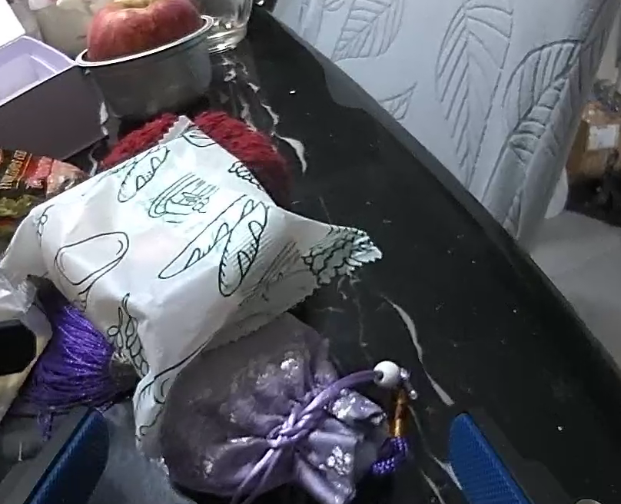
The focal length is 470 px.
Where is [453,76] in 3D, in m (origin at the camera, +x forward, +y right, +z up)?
(0.365, 0.121, 0.147)

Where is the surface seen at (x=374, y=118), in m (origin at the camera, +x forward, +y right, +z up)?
(0.274, 0.039, 0.080)

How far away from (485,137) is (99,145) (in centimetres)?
28.4

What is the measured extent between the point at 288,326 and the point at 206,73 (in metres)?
0.228

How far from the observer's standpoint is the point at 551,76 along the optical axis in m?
0.287

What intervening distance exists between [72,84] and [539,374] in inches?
11.71

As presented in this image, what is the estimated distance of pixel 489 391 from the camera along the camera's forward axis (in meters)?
0.144

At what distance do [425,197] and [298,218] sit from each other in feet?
0.384

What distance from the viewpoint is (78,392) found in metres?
0.153

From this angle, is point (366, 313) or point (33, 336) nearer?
point (33, 336)

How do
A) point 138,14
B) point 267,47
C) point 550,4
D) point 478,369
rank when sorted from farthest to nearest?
point 267,47
point 550,4
point 138,14
point 478,369

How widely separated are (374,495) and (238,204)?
90mm

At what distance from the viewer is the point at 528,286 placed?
175 millimetres

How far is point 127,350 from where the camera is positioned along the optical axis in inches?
4.00

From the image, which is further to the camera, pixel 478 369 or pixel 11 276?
pixel 478 369

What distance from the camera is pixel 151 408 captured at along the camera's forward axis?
0.318ft

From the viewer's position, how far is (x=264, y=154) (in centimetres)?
16.7

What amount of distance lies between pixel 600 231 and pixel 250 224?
1.372 metres

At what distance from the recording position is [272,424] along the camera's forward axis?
0.108m

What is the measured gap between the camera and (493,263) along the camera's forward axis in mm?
185

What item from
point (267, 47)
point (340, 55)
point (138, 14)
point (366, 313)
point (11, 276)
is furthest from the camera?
point (340, 55)

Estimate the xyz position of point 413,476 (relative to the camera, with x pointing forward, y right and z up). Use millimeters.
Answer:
(127, 32, -66)
